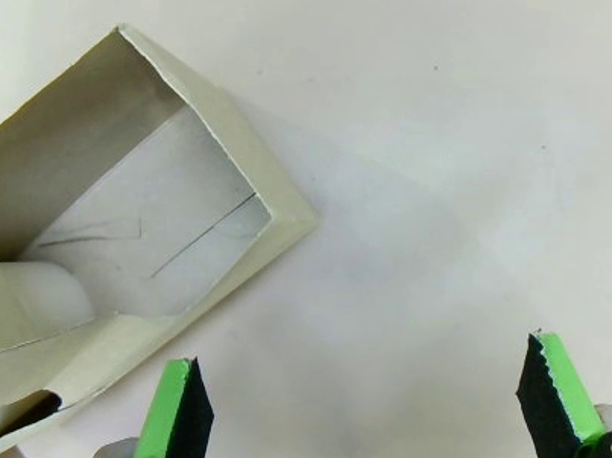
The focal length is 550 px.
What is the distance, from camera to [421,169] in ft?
0.769

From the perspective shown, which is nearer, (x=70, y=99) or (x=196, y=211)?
(x=70, y=99)

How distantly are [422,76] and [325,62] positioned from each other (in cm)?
4.5

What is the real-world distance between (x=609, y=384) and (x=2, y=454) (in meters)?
0.325

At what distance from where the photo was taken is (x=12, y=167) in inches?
7.81

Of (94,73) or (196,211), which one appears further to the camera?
(196,211)

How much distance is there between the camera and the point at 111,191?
0.860 feet

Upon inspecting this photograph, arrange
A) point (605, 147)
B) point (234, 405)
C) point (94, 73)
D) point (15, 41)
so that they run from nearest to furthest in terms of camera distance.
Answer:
point (94, 73) < point (605, 147) < point (234, 405) < point (15, 41)

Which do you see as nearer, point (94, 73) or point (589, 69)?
point (94, 73)

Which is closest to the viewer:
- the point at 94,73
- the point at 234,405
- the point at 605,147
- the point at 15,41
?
the point at 94,73

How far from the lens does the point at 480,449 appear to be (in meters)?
0.223

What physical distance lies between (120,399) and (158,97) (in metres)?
0.147

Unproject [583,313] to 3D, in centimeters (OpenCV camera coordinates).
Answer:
(12.1, 3.7, 21.7)

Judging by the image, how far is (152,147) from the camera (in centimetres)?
25.9

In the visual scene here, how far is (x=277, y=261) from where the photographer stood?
24.5 cm

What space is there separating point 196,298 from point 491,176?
143 mm

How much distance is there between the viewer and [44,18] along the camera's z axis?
0.911ft

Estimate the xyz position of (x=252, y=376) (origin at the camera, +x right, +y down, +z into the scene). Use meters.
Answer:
(-0.025, 0.067, 0.244)

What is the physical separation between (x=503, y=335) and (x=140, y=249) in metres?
0.172

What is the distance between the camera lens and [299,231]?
0.229 meters

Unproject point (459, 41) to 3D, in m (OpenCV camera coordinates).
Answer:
(0.069, -0.085, 0.233)

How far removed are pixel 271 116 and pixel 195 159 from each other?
0.041 m

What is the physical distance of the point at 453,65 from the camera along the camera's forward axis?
0.233m
